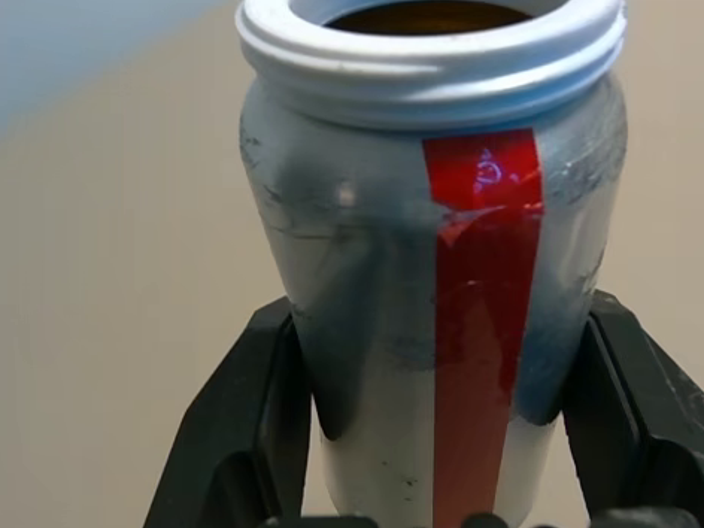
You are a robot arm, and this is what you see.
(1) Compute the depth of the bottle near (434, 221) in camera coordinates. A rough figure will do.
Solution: 0.07 metres.
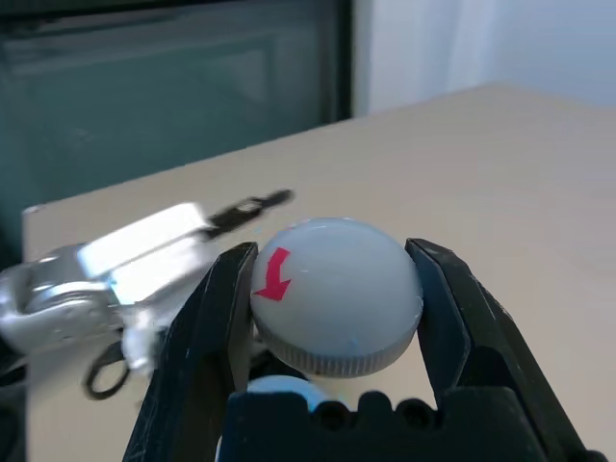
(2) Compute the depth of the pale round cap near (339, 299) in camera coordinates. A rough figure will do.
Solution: 0.11 metres.
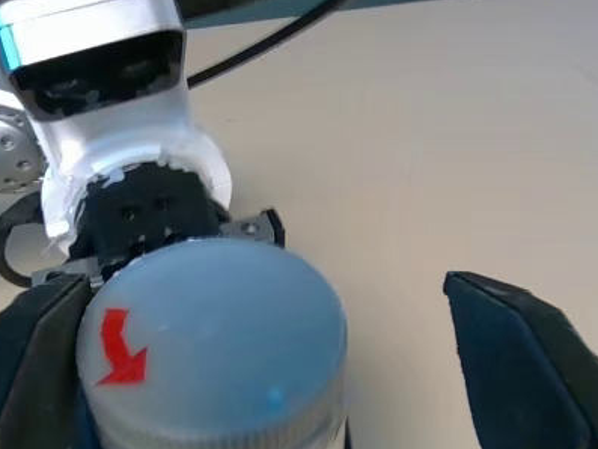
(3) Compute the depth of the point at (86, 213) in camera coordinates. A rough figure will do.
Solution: 0.17 metres.
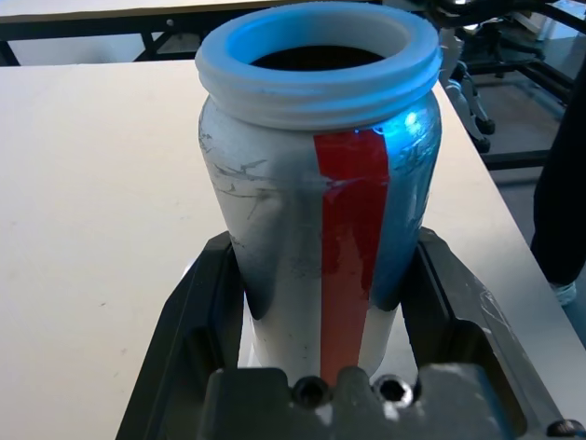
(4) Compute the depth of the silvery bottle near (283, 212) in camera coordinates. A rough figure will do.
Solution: 0.07 metres.
